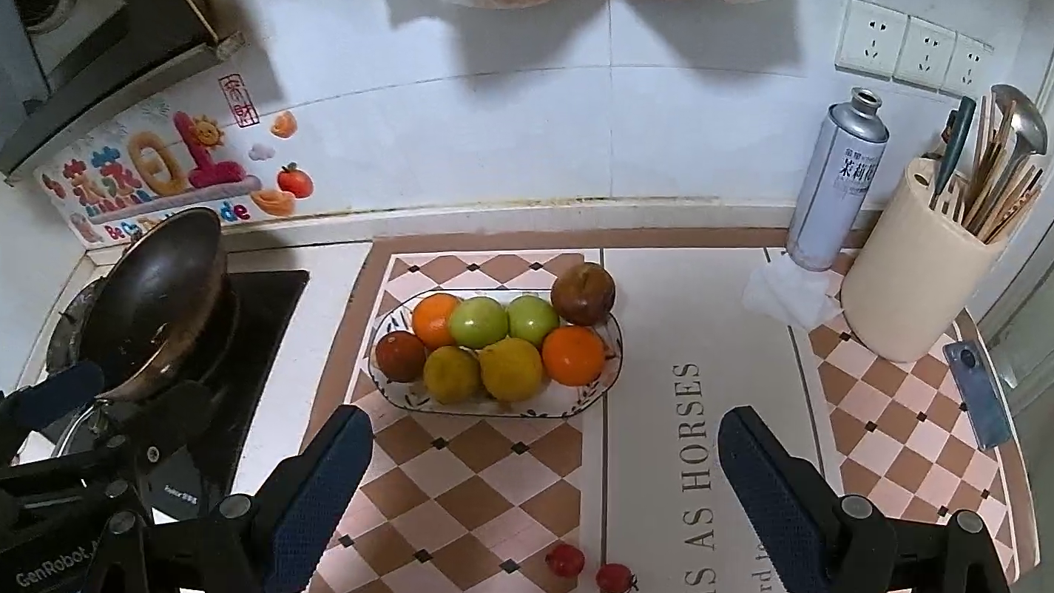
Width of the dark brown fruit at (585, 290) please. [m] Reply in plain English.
The dark brown fruit at (585, 290): about 0.063 meters.

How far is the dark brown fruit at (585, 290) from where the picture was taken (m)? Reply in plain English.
It's 0.439 meters away.

